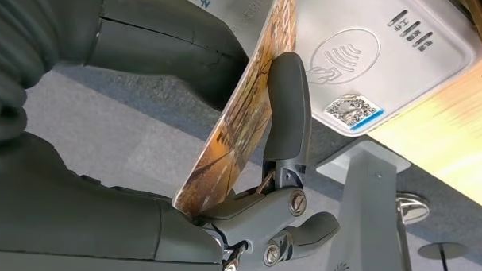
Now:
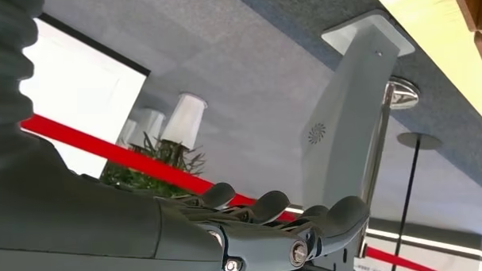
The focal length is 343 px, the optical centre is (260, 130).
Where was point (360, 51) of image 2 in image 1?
[360, 176]
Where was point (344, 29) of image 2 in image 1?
[337, 159]
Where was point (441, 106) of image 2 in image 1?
[453, 210]
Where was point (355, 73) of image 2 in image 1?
[362, 201]
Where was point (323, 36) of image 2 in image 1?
[318, 169]
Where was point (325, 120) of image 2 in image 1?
[347, 258]
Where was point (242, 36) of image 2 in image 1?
[237, 185]
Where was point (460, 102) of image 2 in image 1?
[471, 203]
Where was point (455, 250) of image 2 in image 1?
out of view
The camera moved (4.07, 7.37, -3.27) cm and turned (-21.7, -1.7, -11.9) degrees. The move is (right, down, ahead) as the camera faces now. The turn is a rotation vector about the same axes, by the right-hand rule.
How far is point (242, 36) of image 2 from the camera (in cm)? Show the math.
Match in image 1: (237, 185)
Lens distortion: small
Corrected for the turn = (237, 185) rotated by (21.7, 1.7, 11.9) degrees = (250, 49)
Parallax in y = 49 − 36 = 13 px
Pixels from centre = 49 − 130 = -81 px
Depth = (focal length × move down − pixels from centre × move ahead) / parallax = (343 × 7.37 − (-81) × (-3.27)) / 13 = (2527.91 − 264.87) / 13 = 2263.04 / 13 = 174.1 cm
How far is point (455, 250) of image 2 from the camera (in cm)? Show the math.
Match in image 1: out of view, so can't triangulate
Depth ≈ 412.9 cm
